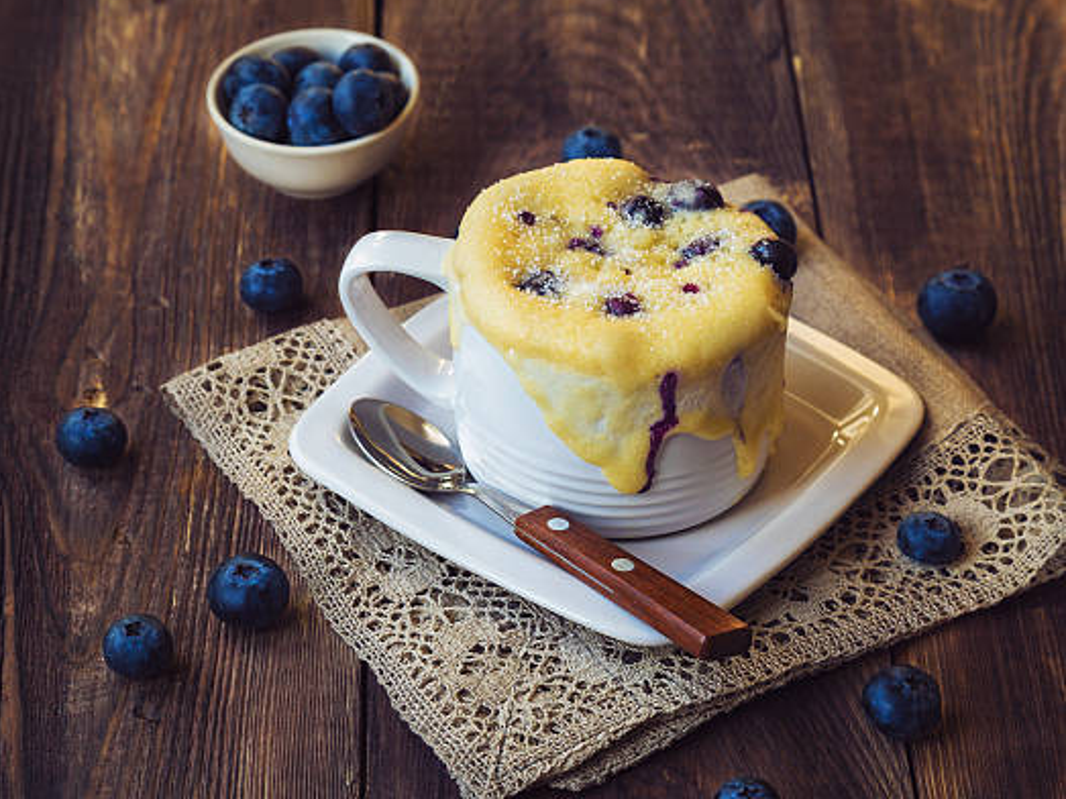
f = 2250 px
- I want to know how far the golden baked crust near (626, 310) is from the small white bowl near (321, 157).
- It's about 6.2 in.
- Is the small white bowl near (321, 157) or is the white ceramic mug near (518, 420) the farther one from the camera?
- The small white bowl, it's more distant.
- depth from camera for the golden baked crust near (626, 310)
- It's roughly 19.3 in from the lens.
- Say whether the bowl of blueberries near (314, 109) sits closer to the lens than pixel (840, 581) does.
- No.
